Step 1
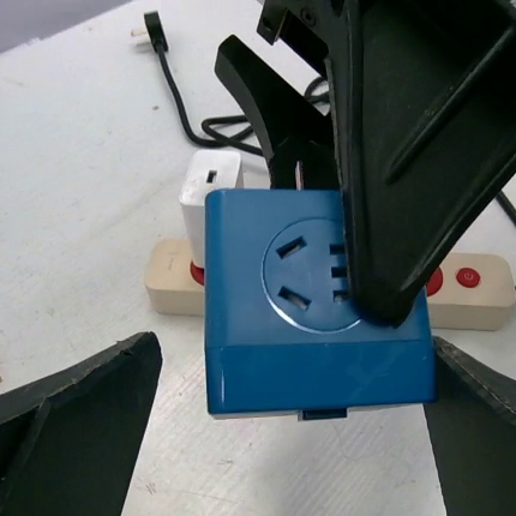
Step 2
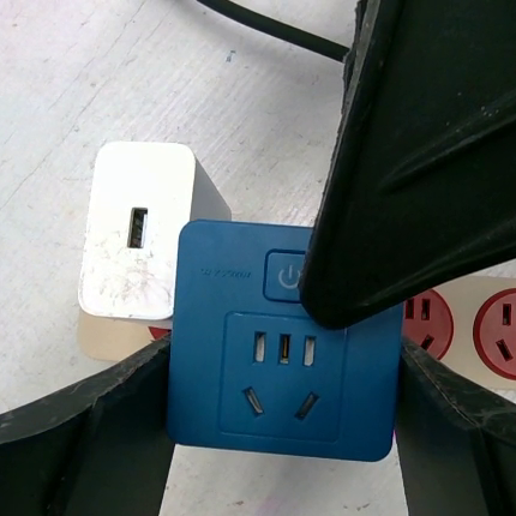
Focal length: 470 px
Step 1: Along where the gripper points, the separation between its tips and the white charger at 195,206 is 12.8 centimeters.
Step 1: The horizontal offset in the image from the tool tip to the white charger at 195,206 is 5.7 centimeters to the left.
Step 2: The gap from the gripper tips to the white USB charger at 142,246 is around 5.3 centimeters.
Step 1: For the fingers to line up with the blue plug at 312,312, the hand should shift 0.8 centimeters to the right.
